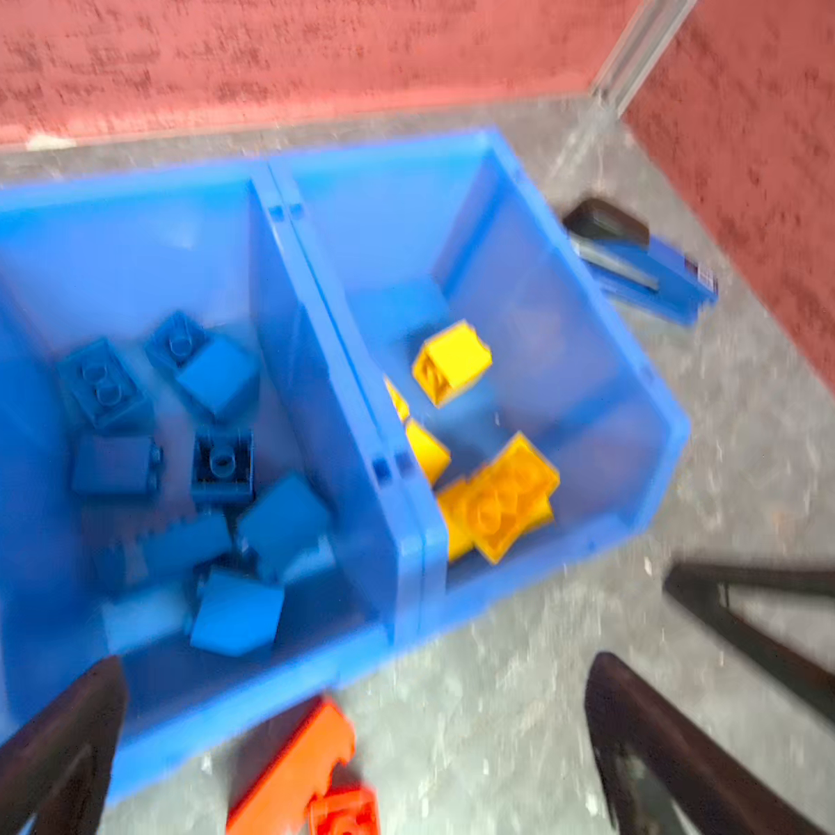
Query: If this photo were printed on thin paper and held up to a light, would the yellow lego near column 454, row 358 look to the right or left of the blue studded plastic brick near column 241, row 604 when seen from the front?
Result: Right.
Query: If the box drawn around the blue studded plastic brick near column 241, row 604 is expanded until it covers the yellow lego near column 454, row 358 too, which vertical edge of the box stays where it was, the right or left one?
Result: Left.
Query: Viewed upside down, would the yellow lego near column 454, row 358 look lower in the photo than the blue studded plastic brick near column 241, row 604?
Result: Yes.
